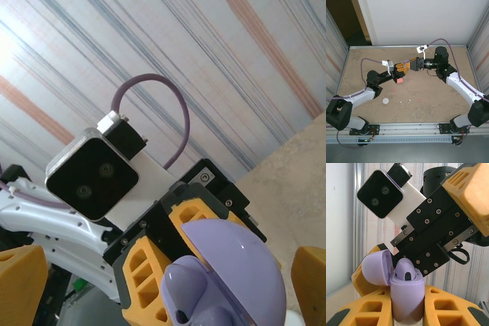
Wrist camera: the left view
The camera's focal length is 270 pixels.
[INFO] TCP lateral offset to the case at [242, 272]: right by 2 cm
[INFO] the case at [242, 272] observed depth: 7 cm
